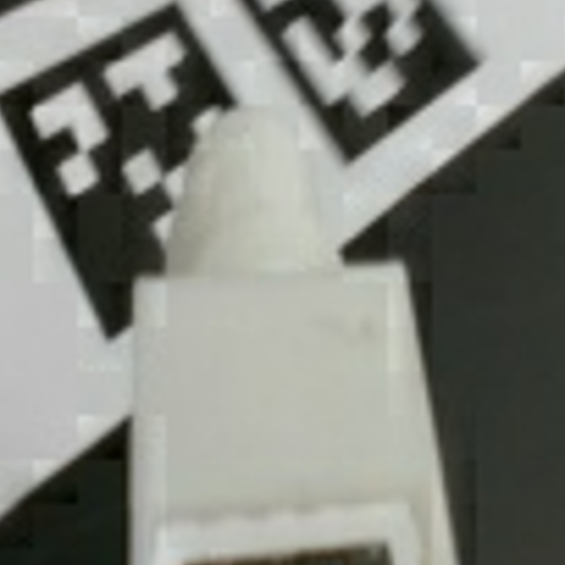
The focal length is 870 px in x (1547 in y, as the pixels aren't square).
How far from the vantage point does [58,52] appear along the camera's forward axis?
0.197m

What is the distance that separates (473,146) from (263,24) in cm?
5.3

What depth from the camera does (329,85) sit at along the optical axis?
0.207 m

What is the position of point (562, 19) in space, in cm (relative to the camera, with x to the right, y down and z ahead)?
(7.3, -3.9, 23.3)

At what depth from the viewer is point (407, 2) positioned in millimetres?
227

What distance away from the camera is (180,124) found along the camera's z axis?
0.193 m

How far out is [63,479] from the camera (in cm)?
15.0

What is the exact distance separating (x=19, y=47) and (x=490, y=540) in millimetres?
117

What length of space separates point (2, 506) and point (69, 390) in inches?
0.70

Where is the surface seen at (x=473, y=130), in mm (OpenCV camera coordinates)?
(45, -20, 208)

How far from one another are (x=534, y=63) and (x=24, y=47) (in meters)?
0.124

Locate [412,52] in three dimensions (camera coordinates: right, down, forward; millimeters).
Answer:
(32, -32, 217)

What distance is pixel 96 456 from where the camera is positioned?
0.152 m

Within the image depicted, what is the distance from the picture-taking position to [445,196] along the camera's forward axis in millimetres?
196

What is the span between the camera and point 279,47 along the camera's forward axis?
0.691 feet

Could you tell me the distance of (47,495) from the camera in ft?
0.485

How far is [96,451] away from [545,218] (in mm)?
105
